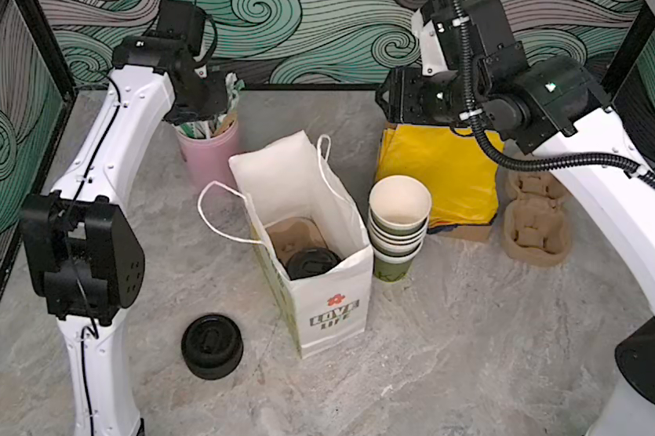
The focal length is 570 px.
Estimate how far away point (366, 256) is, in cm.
69.4
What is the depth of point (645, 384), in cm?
49.8
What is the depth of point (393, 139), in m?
1.084
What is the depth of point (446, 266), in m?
0.969
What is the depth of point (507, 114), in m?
0.495
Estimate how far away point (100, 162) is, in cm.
55.8
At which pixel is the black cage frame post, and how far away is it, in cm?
(60, 77), 121.9 cm
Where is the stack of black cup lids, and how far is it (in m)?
(212, 345), 0.834 m
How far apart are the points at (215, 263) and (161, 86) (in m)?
0.436
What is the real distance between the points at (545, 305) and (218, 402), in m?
0.533
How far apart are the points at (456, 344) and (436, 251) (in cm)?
16.0
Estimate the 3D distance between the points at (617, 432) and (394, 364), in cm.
33.0
